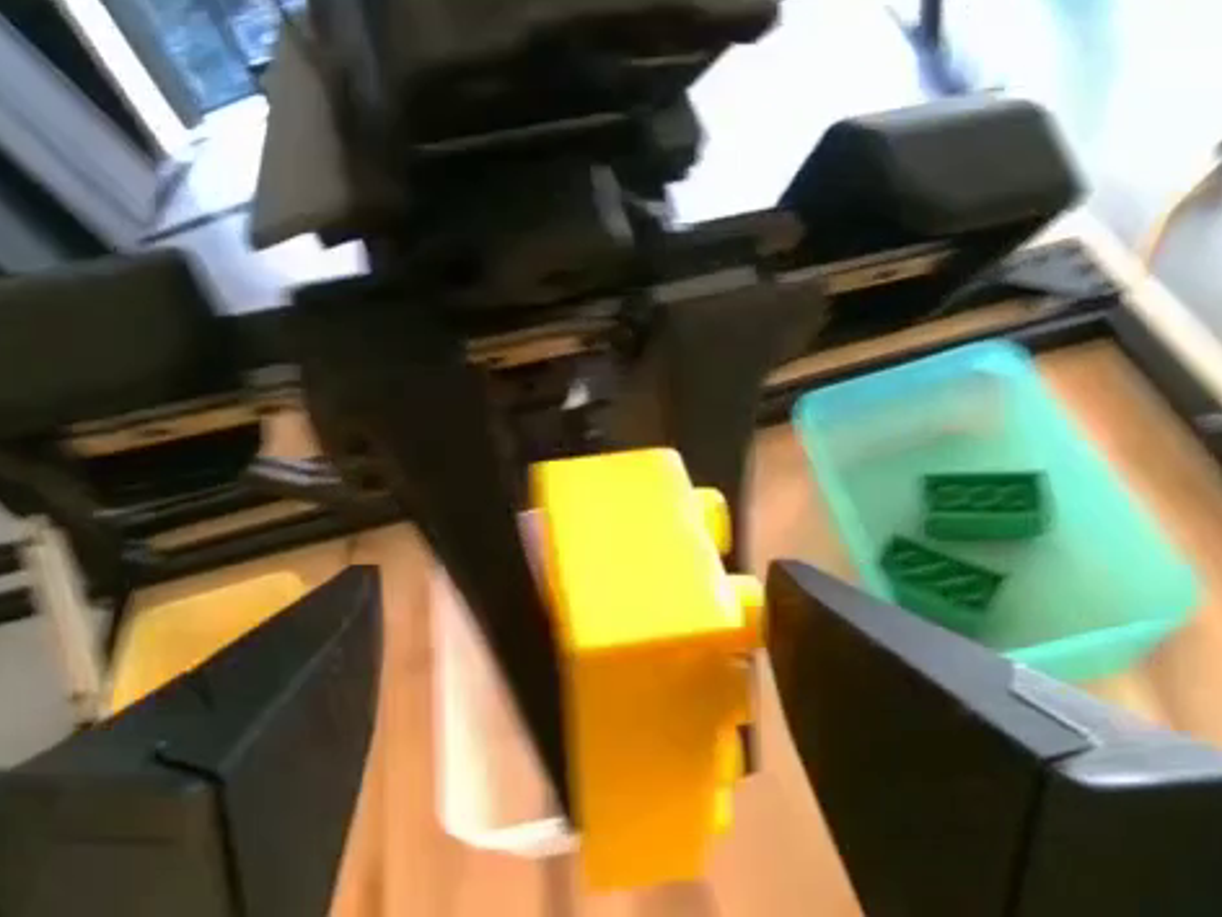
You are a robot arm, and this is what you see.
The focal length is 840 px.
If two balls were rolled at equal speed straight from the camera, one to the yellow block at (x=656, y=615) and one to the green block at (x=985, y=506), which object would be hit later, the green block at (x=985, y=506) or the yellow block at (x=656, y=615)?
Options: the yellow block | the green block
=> the green block
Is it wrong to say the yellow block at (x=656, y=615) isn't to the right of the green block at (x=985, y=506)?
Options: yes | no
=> no
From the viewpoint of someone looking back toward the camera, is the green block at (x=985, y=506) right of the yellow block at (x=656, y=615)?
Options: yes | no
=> no
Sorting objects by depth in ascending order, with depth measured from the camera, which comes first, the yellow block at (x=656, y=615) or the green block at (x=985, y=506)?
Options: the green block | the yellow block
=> the yellow block
